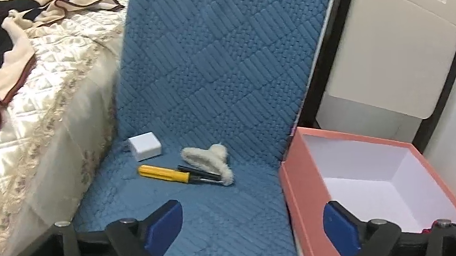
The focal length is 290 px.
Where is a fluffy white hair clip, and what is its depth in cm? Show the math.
Pixel: (211, 158)
Edges: (204, 170), (220, 143)
Size in the image = √((220 - 204)² + (170 - 143)²) = 31 px
Physical size ≈ 6.6 cm
Distance = focal length × physical size / size in the image = 290 × 6.6 / 31 = 61.7 cm
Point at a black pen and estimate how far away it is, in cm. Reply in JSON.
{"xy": [198, 174], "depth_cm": 56.1}
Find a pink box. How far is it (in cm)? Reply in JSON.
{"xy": [313, 218], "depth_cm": 45.1}
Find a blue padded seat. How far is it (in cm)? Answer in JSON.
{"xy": [191, 221], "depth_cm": 48.1}
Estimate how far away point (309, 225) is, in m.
0.457
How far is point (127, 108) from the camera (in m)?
0.575
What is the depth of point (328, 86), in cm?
57.3
